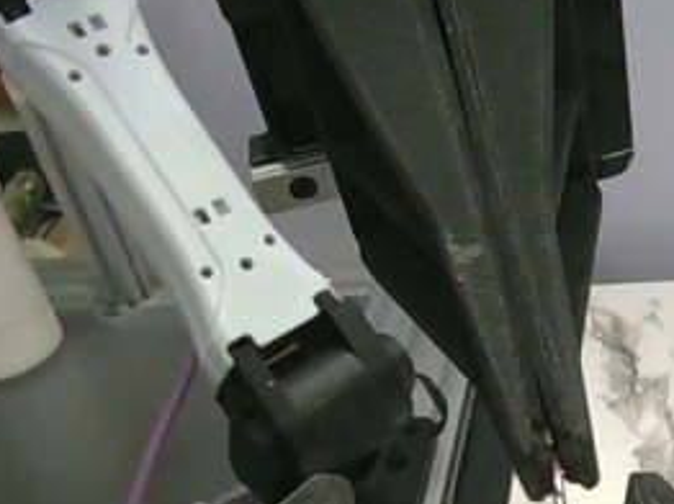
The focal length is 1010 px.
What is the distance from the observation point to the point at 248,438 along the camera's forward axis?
479mm

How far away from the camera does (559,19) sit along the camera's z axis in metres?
0.180

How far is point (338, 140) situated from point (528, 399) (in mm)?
66

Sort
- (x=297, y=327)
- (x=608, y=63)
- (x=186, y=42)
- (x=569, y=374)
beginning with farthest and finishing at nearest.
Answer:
(x=186, y=42) → (x=297, y=327) → (x=608, y=63) → (x=569, y=374)

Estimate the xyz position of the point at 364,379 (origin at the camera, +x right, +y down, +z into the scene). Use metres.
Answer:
(0.013, 0.060, 0.477)

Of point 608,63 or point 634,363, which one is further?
point 634,363

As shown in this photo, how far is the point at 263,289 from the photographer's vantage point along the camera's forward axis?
1.581 ft

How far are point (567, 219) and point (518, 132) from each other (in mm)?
47

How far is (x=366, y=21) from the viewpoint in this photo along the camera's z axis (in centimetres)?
15.6

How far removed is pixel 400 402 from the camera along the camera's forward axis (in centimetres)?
48.8

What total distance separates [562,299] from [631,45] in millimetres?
552

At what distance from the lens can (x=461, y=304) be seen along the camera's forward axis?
5.98 inches

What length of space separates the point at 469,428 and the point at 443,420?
1.8 cm

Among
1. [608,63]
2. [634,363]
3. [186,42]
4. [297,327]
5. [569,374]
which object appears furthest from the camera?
[186,42]

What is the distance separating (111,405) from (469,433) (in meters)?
0.259

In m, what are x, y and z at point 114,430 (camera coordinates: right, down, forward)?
(-0.146, 0.121, 0.704)

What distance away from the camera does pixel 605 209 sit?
72.5 centimetres

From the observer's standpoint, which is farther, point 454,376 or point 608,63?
point 454,376

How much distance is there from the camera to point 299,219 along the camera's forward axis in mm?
815

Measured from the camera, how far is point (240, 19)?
7.41 inches

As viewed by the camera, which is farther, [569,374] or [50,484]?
[50,484]

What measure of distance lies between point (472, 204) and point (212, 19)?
1.985 ft

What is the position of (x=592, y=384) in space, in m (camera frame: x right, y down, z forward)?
(0.163, 0.084, 0.628)
